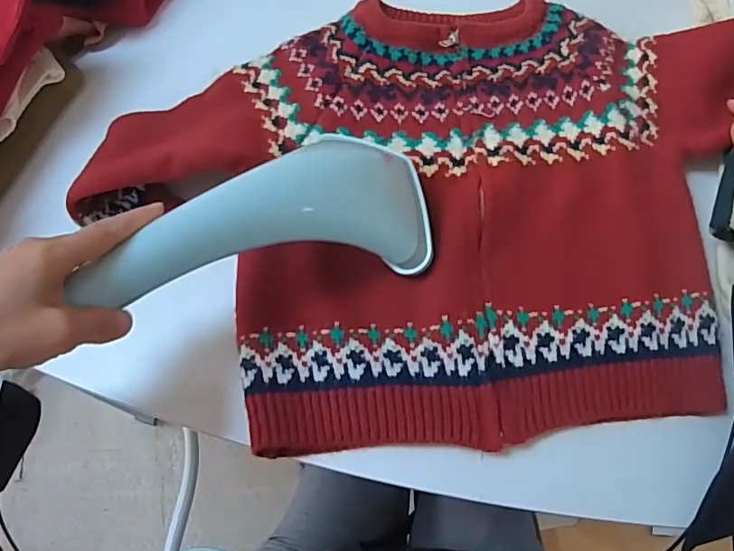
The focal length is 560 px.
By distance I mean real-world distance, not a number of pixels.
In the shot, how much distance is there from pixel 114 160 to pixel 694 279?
1.555ft

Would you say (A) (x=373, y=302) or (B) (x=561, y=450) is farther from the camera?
(A) (x=373, y=302)

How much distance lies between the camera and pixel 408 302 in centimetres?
39.4

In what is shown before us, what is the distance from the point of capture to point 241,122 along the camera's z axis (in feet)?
1.507

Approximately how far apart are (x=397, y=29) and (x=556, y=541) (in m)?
0.970

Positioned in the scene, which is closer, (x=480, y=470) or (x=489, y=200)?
(x=480, y=470)

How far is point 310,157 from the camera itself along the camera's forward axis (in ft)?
1.232

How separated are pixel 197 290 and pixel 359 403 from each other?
15.2 centimetres

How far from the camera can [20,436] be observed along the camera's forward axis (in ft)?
0.898

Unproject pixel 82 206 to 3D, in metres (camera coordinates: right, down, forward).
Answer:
(-0.242, -0.057, 0.424)

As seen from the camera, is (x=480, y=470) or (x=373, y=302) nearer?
(x=480, y=470)

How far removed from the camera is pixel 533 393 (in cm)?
35.8

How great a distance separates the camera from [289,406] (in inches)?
14.42

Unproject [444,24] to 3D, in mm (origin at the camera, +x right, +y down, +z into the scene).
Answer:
(72, -248, 509)

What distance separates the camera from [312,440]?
0.361 m

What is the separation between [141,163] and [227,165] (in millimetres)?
72

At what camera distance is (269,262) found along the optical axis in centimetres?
41.8

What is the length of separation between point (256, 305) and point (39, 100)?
355 mm

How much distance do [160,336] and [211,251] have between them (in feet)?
0.344

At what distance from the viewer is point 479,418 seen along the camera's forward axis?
0.355 metres

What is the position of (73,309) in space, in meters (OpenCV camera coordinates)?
(-0.160, 0.018, 0.272)
